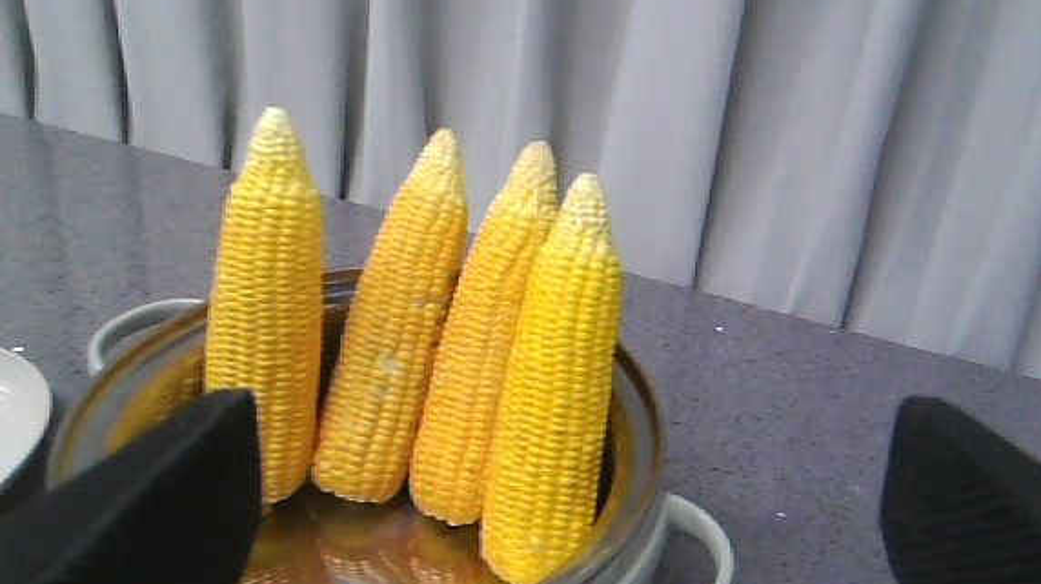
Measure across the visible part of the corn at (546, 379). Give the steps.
Actual size ≈ 4.6 cm
Edges: (506, 374), (611, 388)
Size in pixels = √((611 − 506)² + (388 − 374)²) = 106 px
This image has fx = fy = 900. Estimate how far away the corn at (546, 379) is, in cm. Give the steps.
Depth = focal length × actual size ÷ size in pixels = 900 × 4.6 ÷ 106 = 39.1 cm
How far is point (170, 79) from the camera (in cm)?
86.7
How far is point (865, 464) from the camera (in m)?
0.587
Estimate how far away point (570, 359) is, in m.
0.379
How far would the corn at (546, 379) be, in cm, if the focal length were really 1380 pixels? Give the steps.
Depth = focal length × actual size ÷ size in pixels = 1380 × 4.6 ÷ 106 = 59.9 cm
